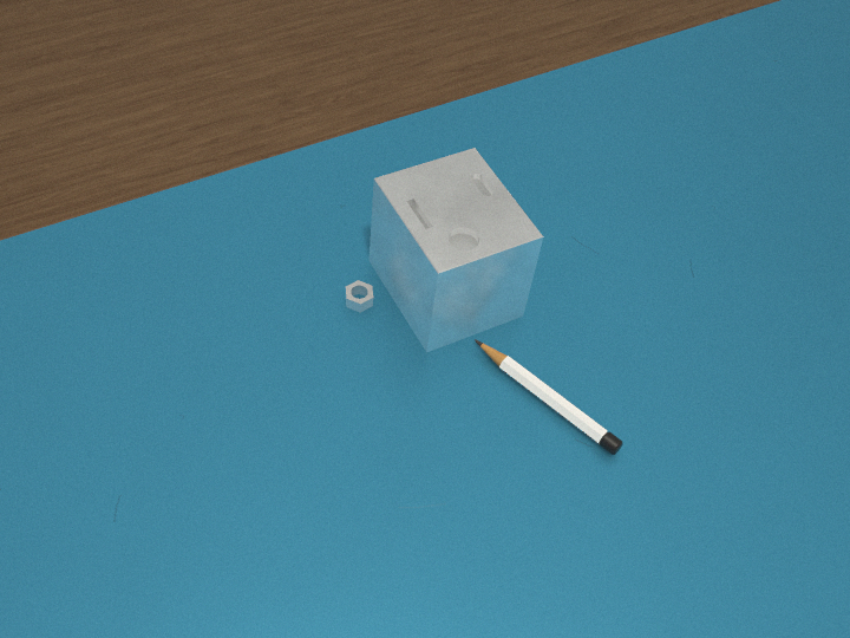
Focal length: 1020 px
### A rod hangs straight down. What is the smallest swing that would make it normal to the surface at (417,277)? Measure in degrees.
90°.

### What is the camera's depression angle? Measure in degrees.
52°.

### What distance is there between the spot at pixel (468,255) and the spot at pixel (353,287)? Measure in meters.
0.092 metres.

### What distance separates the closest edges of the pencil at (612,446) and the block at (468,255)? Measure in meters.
0.006 metres.

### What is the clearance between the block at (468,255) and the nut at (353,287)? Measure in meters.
0.010 metres.

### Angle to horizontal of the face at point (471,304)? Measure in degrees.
90°.

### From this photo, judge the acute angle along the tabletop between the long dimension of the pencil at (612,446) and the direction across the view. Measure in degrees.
42°.

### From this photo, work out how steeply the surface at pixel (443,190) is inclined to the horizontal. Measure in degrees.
0°.

